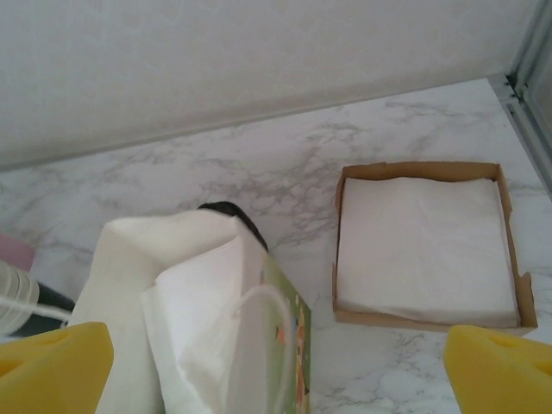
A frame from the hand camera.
Q: The shallow brown cardboard box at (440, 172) sideways from the fingers: how far? A rough figure will do.
A: Right: 0.22 m.
Q: How far forward until the jaws are level with the shallow brown cardboard box? A rough figure will do.
A: 0.37 m.
